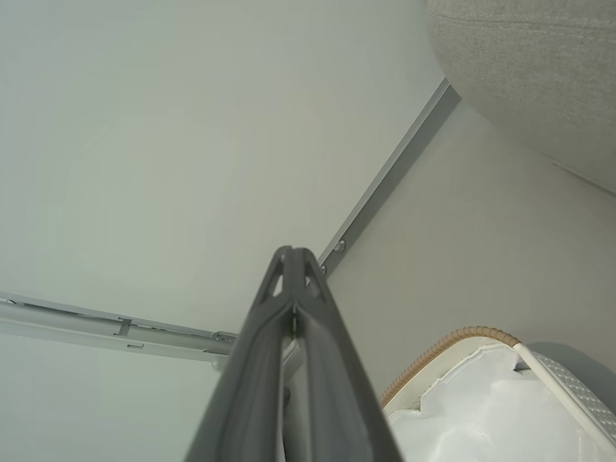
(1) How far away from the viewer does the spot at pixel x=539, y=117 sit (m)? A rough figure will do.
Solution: 0.25m.
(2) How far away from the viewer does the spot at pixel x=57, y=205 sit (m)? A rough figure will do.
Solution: 0.60m.
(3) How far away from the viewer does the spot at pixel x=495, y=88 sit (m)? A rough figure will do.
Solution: 0.28m.
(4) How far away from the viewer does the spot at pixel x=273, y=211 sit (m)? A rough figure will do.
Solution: 0.73m.
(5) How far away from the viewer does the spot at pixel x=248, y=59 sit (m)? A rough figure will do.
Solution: 0.54m.
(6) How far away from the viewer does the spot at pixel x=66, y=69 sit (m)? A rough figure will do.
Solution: 0.47m.
